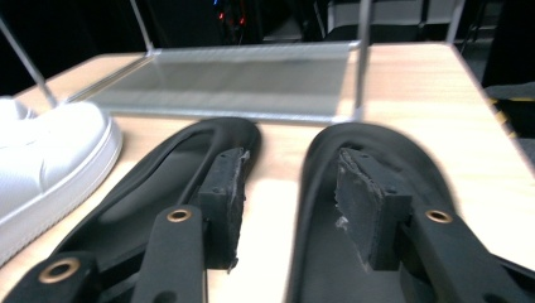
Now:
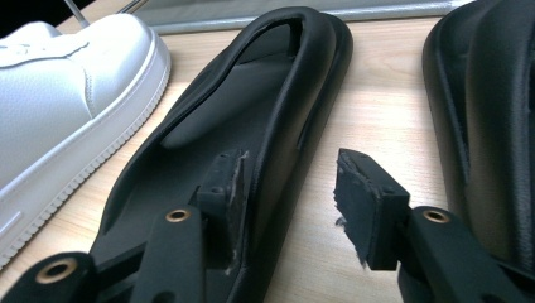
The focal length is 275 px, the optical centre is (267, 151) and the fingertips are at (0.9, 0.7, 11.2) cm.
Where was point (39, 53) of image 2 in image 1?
[5, 141]
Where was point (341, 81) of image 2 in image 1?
[248, 172]
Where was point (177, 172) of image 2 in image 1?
[108, 243]
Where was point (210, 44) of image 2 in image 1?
[158, 130]
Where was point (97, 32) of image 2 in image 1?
[60, 117]
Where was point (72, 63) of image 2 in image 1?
[33, 148]
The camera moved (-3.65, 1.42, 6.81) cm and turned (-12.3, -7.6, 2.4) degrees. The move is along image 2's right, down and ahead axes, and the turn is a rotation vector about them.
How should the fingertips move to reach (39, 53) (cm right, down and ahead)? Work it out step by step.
Match in image 1: (5, 141)
Lens distortion: small
Corrected for the turn = (5, 141) rotated by (12.3, 7.6, -2.4) degrees = (60, 94)
Shift in y = 94 - 53 = 41 px
Pixels from centre = 94 - 151 = -57 px
Depth = (focal length × move down - pixels from centre × move ahead) / shift = (275 × 1.42 - (-57) × 6.81) / 41 = (390.5 - (-388.17)) / 41 = 778.67 / 41 = 19.0 cm
Right of the camera ≈ -15.9 cm
Down from the camera ≈ -6.8 cm
Offset = (right, down, depth) - fingertips = (-15.9, -6.8, 19.0) - (0.9, 0.7, 11.2) = (-16.8, -7.5, 7.8) cm
Between the fingers? no
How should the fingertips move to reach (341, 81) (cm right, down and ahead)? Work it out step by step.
Match in image 1: (248, 172)
Lens distortion: small
Corrected for the turn = (248, 172) rotated by (12.3, 7.6, -2.4) degrees = (284, 113)
Shift in x = 284 - 341 = -57 px
Pixels from centre = 284 - 267 = 17 px
Depth = (focal length × move right - pixels from centre × move ahead) / shift = (275 × (-3.65) - 17 × 6.81) / (-57) = (-1003.75 - 115.77) / (-57) = -1119.52 / (-57) = 19.6 cm
Right of the camera = (x - centre x) × depth / focal length = (341 - 267) × 19.6 / 275 = 5.3 cm
Down from the camera = (y - centre y) × depth / focal length = (81 - 151) × 19.6 / 275 = -5.0 cm
Offset = (right, down, depth) - fingertips = (5.3, -5.0, 19.6) - (0.9, 0.7, 11.2) = (4.4, -5.7, 8.4) cm
Between the fingers? no
